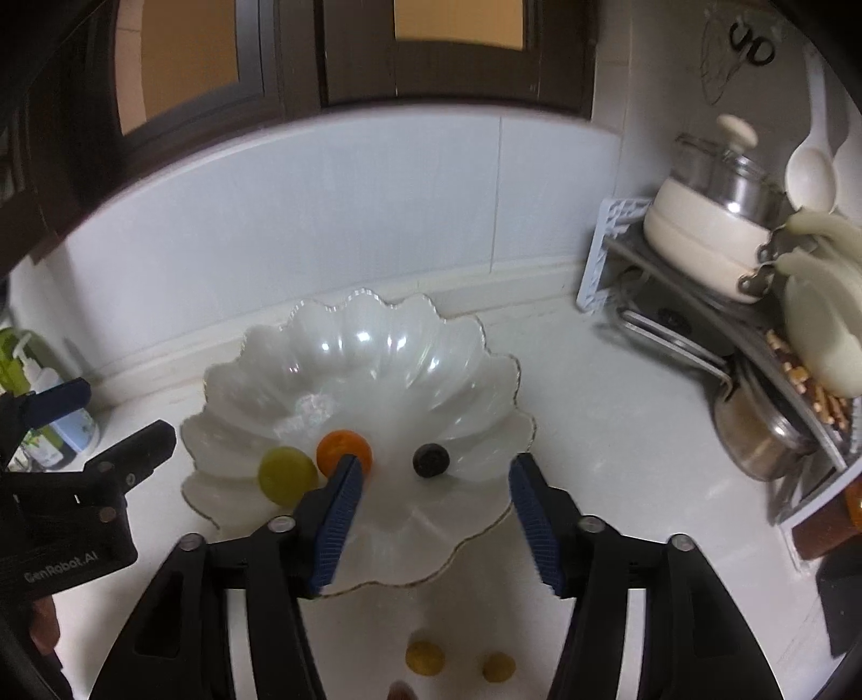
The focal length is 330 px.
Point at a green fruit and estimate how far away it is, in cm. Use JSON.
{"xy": [286, 475], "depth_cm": 21.9}
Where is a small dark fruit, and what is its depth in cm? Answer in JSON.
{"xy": [430, 459], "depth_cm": 24.9}
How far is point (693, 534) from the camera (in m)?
0.21
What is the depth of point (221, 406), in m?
0.26
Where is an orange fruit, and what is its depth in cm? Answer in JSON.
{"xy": [341, 445], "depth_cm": 24.2}
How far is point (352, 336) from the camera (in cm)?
33.6
